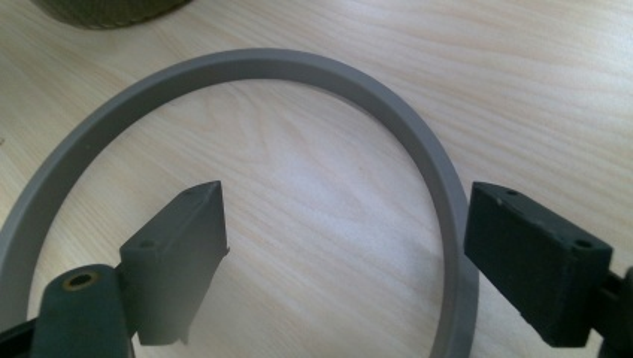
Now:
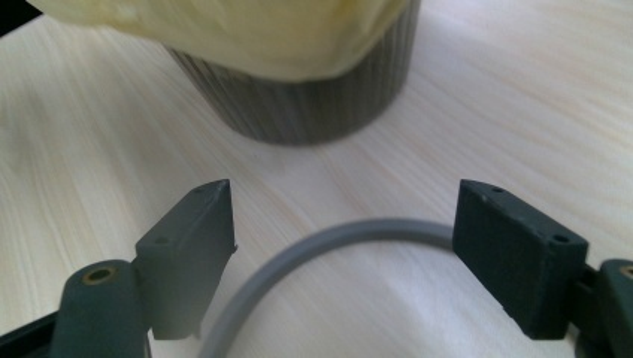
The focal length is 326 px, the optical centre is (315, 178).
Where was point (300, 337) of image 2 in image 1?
[132, 182]
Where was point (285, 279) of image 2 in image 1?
[118, 139]
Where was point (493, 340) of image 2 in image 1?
[310, 138]
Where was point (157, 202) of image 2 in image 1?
out of view
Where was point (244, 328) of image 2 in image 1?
[76, 190]
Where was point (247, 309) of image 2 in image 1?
[79, 173]
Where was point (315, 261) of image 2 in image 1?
[147, 117]
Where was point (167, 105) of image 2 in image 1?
out of view
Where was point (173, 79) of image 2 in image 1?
out of view
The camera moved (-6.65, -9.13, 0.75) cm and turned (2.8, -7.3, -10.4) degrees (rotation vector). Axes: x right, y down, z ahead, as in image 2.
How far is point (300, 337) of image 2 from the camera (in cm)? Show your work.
Match in image 1: (132, 182)
Lens distortion: small
Corrected for the turn = (132, 182) rotated by (-2.8, 7.3, 10.4) degrees = (184, 170)
Shift in y = 170 - 337 = -167 px
Pixels from centre = 170 - 178 = -8 px
Depth = (focal length * move down - pixels from centre * move ahead) / shift = (326 * (-9.13) - (-8) * 0.75) / (-167) = (-2976.38 - (-6)) / (-167) = -2970.38 / (-167) = 17.8 cm
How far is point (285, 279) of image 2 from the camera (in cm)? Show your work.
Match in image 1: (118, 139)
Lens distortion: small
Corrected for the turn = (118, 139) rotated by (-2.8, 7.3, 10.4) degrees = (180, 128)
Shift in y = 128 - 279 = -151 px
Pixels from centre = 128 - 178 = -50 px
Depth = (focal length * move down - pixels from centre * move ahead) / shift = (326 * (-9.13) - (-50) * 0.75) / (-151) = (-2976.38 - (-37.5)) / (-151) = -2938.88 / (-151) = 19.5 cm
